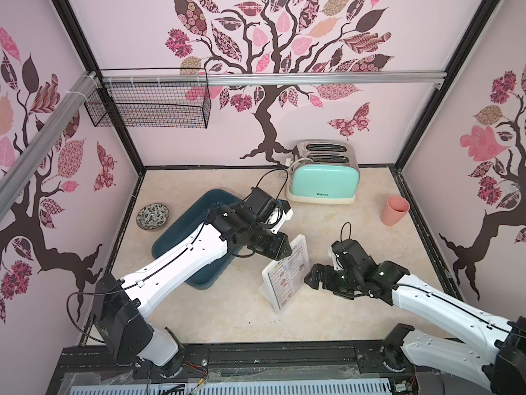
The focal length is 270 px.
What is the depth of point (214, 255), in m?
0.509
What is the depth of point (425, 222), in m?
1.103
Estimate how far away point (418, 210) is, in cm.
114.9
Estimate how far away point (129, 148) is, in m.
1.142
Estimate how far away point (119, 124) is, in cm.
104.6
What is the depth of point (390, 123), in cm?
114.2
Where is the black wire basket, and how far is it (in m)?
(129, 98), 0.964 m
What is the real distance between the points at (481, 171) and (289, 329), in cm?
75.2
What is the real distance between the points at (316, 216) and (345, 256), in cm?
41.7
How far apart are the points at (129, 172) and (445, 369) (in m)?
1.234
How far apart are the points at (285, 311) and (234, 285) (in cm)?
18.3
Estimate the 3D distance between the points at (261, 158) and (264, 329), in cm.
71.5
